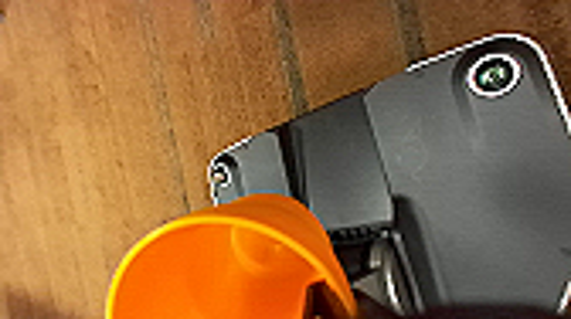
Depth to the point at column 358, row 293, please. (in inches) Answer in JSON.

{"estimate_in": 4.6}

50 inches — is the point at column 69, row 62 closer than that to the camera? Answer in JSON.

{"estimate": false}

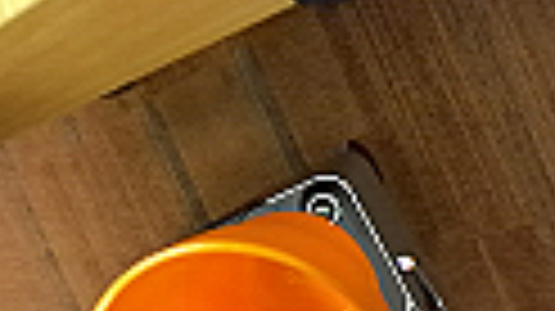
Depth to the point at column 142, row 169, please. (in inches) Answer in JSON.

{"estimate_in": 46.4}

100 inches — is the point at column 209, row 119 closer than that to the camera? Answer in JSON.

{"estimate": true}

